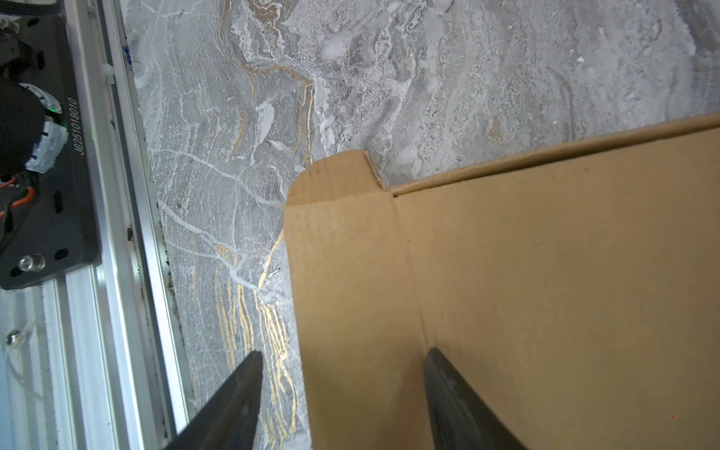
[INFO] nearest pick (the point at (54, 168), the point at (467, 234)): the point at (467, 234)
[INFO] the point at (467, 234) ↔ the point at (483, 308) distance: 2.7cm
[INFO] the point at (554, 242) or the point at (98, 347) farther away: the point at (98, 347)
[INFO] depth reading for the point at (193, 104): 18.4cm
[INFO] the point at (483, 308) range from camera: 9.6cm
